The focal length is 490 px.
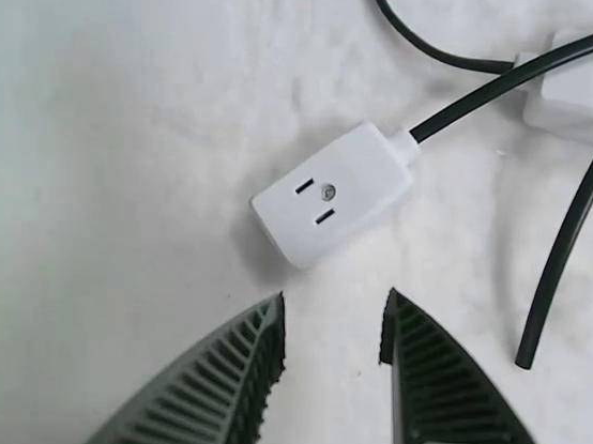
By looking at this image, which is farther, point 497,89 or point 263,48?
point 263,48

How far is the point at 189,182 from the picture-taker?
0.161 meters

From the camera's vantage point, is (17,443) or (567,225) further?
(17,443)

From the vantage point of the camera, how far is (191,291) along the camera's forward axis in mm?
159

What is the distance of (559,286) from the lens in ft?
0.469

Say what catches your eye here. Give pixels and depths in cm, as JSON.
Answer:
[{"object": "white outlet socket", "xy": [334, 195], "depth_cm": 13.7}]

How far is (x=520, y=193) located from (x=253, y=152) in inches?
3.30

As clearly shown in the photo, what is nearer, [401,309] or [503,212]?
[401,309]

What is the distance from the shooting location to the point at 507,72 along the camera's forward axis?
0.132 metres

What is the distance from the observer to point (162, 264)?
16.1cm

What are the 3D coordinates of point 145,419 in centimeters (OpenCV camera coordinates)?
(-2.6, 3.4, 8.5)

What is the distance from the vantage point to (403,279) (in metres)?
0.150

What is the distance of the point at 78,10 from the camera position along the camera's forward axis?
0.169 meters

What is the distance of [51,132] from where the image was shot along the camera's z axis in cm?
16.9

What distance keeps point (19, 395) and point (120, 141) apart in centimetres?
9.2

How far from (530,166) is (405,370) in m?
0.082

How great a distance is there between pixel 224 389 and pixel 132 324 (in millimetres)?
79

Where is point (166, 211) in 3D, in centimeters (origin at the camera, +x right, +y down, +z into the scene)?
(-4.3, -0.4, 16.2)
